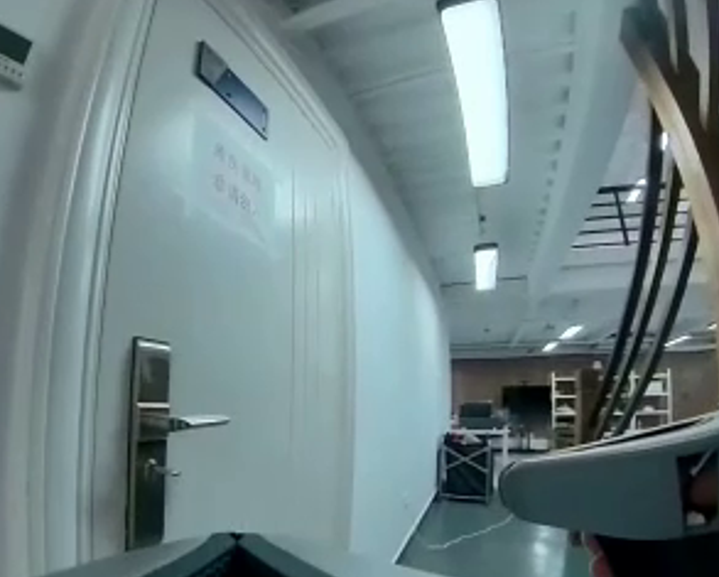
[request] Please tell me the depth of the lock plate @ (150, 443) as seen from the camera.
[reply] About 0.4 meters.
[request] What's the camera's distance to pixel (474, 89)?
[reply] About 1.5 meters.
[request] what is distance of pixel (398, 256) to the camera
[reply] About 2.4 meters.
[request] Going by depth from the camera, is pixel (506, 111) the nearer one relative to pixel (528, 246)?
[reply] Yes.
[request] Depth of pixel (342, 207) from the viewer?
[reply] About 1.4 meters.
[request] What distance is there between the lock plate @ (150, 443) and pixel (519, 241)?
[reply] About 3.8 meters.
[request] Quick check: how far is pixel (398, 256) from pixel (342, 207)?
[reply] About 1.0 meters.
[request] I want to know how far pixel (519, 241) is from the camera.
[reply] About 3.7 meters.
